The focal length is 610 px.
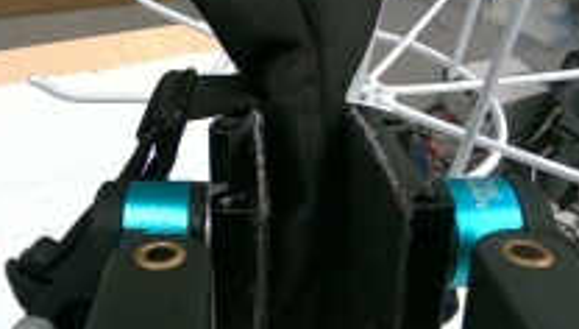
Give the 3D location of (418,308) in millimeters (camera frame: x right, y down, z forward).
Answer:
(17, 19, 82)

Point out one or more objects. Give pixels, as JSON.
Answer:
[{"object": "black bow tie", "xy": [285, 12]}]

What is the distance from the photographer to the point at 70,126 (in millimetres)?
486

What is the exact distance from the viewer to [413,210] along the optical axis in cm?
7.7

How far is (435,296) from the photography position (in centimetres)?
8.1

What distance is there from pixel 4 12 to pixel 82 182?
166.2 cm

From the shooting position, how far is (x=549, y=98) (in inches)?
60.20

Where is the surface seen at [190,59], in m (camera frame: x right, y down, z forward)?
(-0.100, -0.106, 0.602)

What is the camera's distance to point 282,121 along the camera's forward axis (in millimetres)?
99

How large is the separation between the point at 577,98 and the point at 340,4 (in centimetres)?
151.1

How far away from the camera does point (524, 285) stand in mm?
64

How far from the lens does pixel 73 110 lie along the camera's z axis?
1.654ft

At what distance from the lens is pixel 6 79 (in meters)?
0.540
